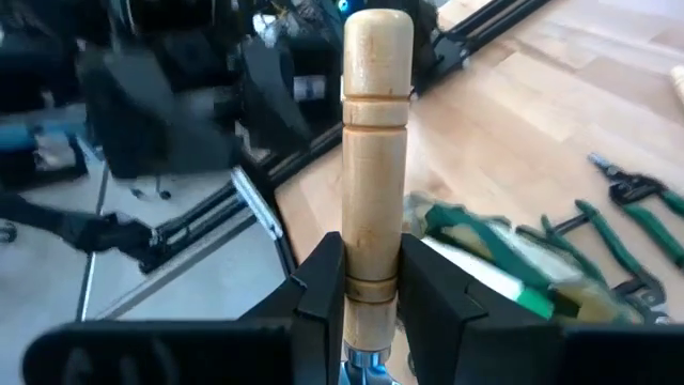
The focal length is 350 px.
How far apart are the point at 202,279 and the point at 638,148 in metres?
1.858

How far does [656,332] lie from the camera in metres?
0.034

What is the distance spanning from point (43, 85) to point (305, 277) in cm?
15.9

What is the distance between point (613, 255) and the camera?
1.105 ft

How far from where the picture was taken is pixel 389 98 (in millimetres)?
86

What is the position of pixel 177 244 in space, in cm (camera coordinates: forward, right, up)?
(64.3, -30.1, -10.0)

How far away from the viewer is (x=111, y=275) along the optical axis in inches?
87.02

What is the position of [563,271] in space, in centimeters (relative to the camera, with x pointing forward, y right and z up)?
(24.6, 16.0, -5.8)

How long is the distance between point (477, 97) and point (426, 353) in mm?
537

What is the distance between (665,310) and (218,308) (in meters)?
1.679

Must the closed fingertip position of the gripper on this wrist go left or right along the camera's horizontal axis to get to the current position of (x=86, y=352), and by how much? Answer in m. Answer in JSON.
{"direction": "left", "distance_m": 0.036}

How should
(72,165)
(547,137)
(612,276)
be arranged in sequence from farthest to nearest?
(547,137) → (612,276) → (72,165)

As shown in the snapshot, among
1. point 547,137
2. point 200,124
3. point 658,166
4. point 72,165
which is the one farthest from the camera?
point 547,137

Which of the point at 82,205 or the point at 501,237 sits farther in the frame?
the point at 82,205

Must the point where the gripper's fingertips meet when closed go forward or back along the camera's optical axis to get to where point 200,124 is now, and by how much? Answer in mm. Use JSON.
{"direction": "forward", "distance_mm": 27}

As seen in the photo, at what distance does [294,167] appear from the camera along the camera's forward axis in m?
0.628

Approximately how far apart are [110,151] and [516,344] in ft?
0.574

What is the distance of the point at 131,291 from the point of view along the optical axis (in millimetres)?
2024

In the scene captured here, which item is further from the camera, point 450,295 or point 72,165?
point 72,165

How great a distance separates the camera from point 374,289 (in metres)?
0.098

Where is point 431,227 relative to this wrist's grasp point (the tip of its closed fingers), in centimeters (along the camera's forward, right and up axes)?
(19.2, 6.9, -1.3)

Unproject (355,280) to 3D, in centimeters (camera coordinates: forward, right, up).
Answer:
(9.9, 0.4, -2.6)

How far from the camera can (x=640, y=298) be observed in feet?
1.009

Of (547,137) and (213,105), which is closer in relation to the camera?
(213,105)

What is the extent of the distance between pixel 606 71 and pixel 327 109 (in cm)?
44.7

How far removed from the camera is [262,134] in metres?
0.181

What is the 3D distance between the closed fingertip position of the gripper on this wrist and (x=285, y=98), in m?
0.089
